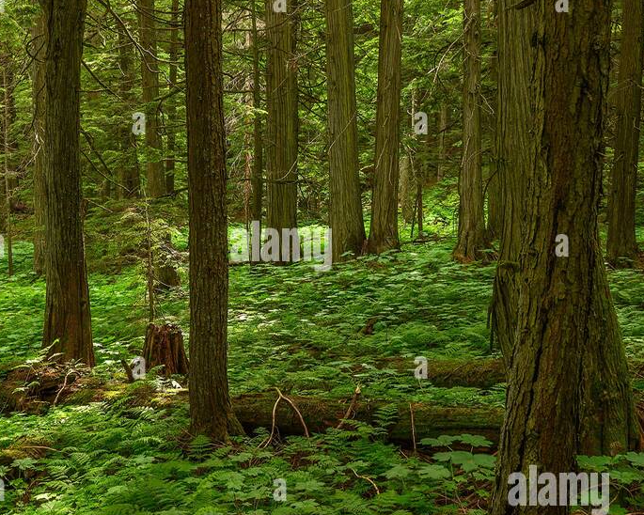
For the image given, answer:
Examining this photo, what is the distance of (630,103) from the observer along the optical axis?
37.1 ft

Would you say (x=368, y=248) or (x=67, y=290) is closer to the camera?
(x=67, y=290)

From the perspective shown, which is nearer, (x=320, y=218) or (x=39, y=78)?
(x=39, y=78)

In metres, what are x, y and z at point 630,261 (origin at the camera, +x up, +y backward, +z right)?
(-0.09, -11.85, 5.18)

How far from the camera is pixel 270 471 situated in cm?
519

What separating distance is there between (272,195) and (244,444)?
1021 centimetres

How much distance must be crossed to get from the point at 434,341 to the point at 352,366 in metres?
1.37

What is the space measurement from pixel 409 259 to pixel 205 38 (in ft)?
28.7

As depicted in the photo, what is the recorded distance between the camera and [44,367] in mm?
7932

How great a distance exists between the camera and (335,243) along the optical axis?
587 inches

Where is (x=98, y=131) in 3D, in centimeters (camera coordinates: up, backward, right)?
(326, -1747, -582)

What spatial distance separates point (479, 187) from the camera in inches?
521

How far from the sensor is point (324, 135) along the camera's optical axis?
17553mm

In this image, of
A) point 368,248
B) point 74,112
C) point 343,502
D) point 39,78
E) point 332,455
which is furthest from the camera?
point 368,248

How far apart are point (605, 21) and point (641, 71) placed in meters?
9.06

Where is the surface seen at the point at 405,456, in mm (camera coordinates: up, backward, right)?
(-1583, -5374, 654)

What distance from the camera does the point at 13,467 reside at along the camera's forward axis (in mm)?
5833

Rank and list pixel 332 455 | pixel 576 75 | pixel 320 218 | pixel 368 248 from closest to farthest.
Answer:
1. pixel 576 75
2. pixel 332 455
3. pixel 368 248
4. pixel 320 218

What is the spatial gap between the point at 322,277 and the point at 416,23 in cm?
1189

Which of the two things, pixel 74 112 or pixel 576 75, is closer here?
pixel 576 75

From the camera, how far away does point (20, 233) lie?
21592mm

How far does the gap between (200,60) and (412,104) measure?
10.8 m

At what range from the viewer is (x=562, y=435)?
3.24 metres
